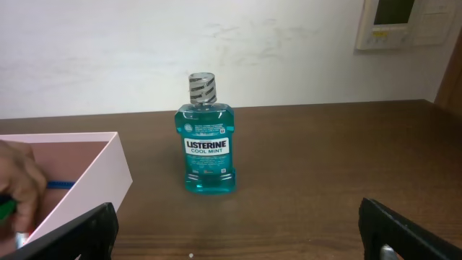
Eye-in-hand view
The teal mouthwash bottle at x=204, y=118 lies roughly 0.211 m from the fingertips.
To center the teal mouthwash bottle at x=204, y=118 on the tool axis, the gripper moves 0.032 m left and 0.040 m down.
